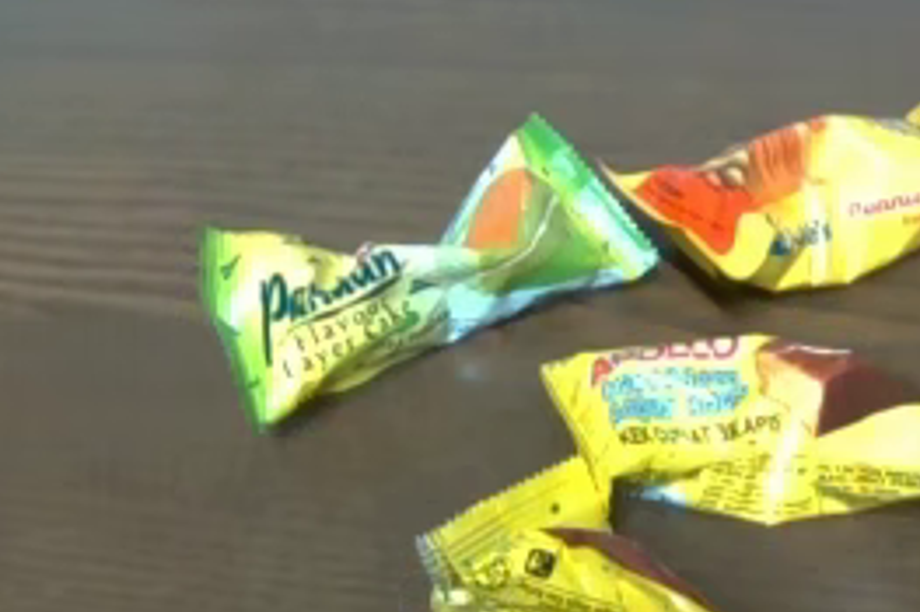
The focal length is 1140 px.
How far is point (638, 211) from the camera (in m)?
0.34
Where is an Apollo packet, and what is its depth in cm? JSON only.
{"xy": [830, 197], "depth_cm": 31.1}
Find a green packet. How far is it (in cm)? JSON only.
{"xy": [323, 312], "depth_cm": 29.3}
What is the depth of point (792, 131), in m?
0.32
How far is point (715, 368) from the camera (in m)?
0.27
